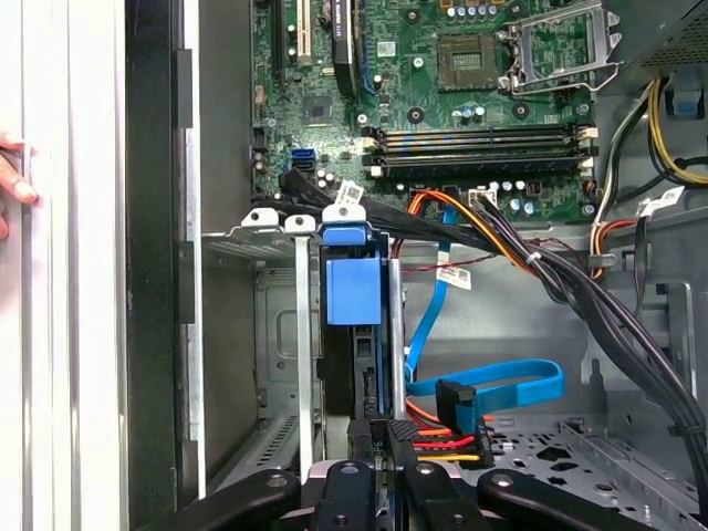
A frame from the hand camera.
1. Find the distance between the disk at <365, 377> and the spot at <280, 84>. In m, please.
Just about 0.243 m.
2. camera to the spot at <414, 312> distance pls
In m, please.
0.332 m from the camera.
3. From where this photo was taken, how far away is the disk at <365, 377> in m?
About 0.180 m from the camera.
4. The spot at <657, 487> and the spot at <355, 303>: which of them is farther from the lens?
Looks like the spot at <657, 487>.
5. Would the spot at <28, 148> be farther from the viewpoint than the spot at <647, 81>? Return a boolean.
True
6. Has the spot at <280, 84> got more than 0.4 m of space between it and the camera? Return a boolean.
False
